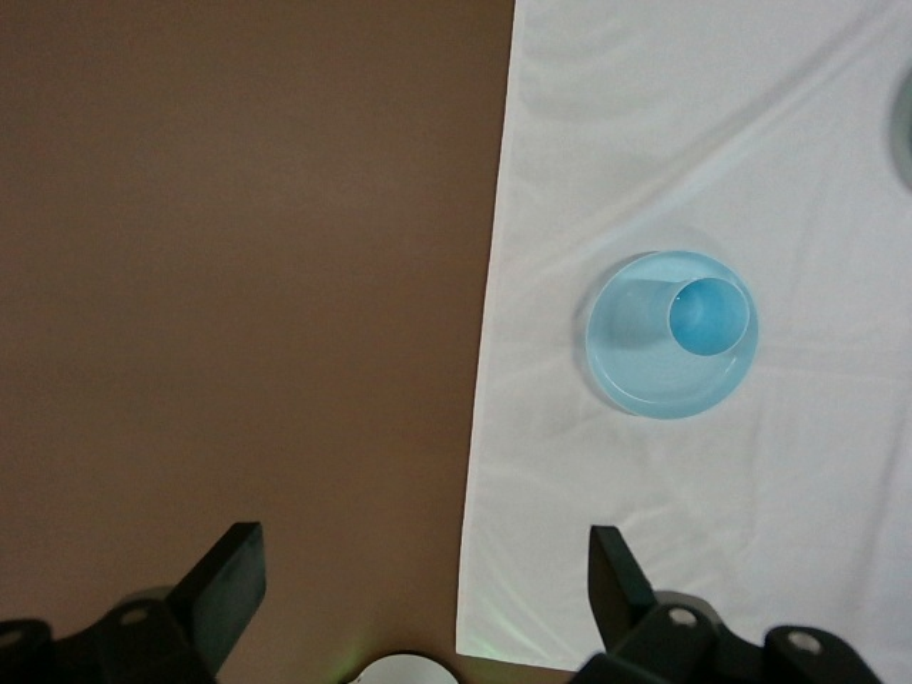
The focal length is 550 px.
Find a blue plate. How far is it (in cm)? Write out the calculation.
Location: (657, 381)
Endpoints: (586, 334), (757, 334)
Size in pixels = 757 - 586 = 171 px
Actual size ≈ 18.5 cm
Depth = focal length * actual size / size in pixels = 550 * 18.5 / 171 = 59.5 cm
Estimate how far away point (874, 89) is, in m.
0.551
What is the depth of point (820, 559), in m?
0.635
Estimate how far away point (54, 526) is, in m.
0.664
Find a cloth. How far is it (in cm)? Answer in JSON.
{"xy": [717, 128], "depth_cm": 56.4}
